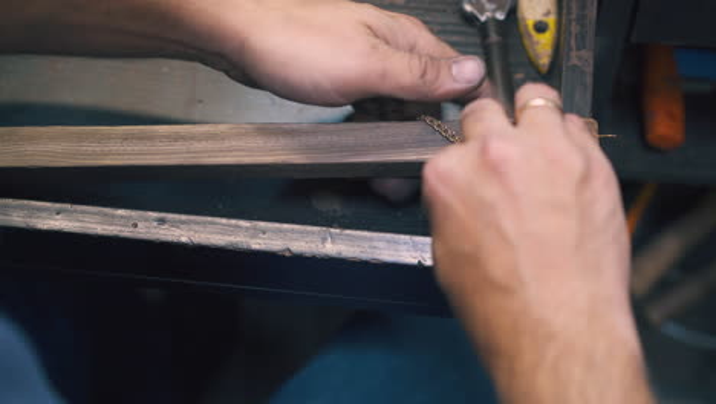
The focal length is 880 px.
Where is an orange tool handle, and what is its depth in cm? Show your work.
Position in the image: (663, 98)
Opposite edges: (658, 45), (667, 149)
Apparent size = √((667 - 658)² + (149 - 45)²) = 104 px
Physical size ≈ 7.5 cm
Depth = focal length · physical size / apparent size = 880 · 7.5 / 104 = 63.5 cm
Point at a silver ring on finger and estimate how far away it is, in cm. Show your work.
Position in the image: (537, 104)
Opposite edges: (514, 114), (560, 103)
Apparent size = √((560 - 514)² + (114 - 103)²) = 47 px
Physical size ≈ 2.2 cm
Depth = focal length · physical size / apparent size = 880 · 2.2 / 47 = 41.2 cm
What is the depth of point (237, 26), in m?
0.490
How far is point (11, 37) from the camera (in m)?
0.539
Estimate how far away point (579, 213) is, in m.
0.372
